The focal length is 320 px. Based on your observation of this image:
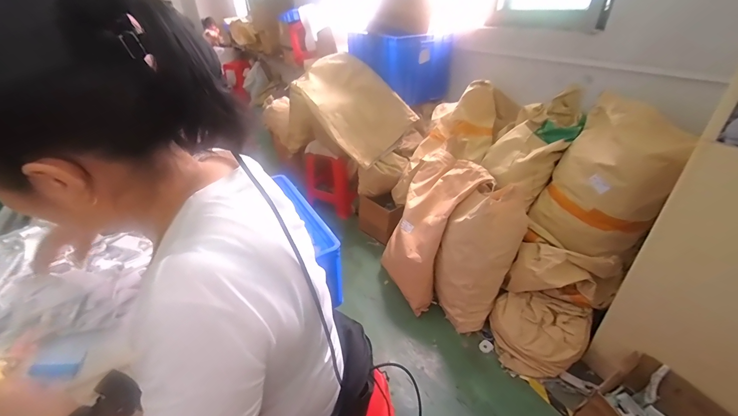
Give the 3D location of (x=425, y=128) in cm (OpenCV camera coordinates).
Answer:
(32.4, -45.5, 183.2)

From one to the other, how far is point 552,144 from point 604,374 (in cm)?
86.2

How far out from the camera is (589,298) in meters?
1.200

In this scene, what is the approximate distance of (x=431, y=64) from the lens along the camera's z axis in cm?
174.9

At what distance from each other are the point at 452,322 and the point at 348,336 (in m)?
0.905

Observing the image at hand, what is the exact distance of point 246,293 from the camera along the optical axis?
1.066 ft

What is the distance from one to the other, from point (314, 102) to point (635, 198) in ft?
4.603

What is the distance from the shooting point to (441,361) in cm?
126.4

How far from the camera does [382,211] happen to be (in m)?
1.774

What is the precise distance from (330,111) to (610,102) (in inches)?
46.76

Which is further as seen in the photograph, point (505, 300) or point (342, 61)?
point (342, 61)

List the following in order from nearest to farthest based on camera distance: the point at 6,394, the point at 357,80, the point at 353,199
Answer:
the point at 6,394
the point at 357,80
the point at 353,199

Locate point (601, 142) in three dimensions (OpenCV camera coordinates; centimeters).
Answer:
(79.1, -22.3, 109.6)

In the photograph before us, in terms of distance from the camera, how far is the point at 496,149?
1366 mm

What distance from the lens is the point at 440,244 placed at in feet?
4.547

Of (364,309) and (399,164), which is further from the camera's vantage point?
(399,164)

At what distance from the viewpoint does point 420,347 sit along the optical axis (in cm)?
131.8

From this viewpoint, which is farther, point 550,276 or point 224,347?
point 550,276

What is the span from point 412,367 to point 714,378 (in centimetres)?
88.9

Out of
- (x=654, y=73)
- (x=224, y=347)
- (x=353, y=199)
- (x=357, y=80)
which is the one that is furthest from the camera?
(x=353, y=199)

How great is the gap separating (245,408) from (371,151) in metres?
1.555

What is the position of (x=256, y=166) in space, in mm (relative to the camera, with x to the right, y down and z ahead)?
(-186, -68, 531)

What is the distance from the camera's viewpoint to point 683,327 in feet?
3.111
